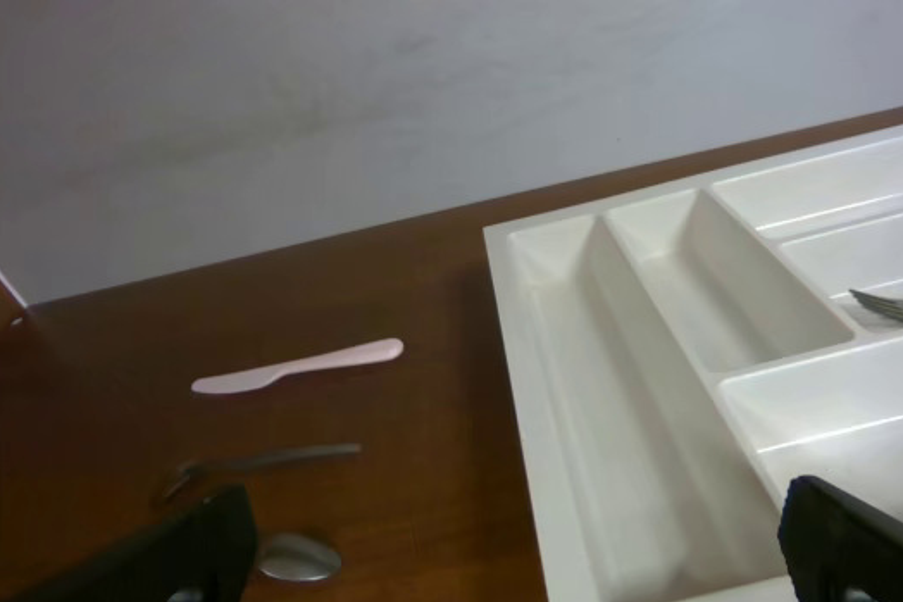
In the wrist camera image, what side-to-side and up-down translation aligns the tool tip with the spoon @ (300,559) in inches? Digits only. Count right and down as positive.
(-4.4, 6.4)
What advance is still needed to bring the fingertips level with the spoon @ (300,559) in inches? Digits only.
4.9
